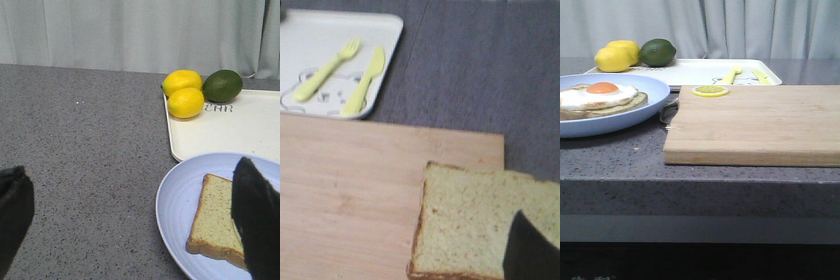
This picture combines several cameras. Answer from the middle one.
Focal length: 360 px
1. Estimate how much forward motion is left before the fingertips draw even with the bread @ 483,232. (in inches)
Around 6.2 in forward.
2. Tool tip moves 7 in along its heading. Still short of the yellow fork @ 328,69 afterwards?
yes
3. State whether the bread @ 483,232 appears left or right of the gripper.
Right.
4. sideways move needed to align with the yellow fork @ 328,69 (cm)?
From here, 7.3 cm to the left.
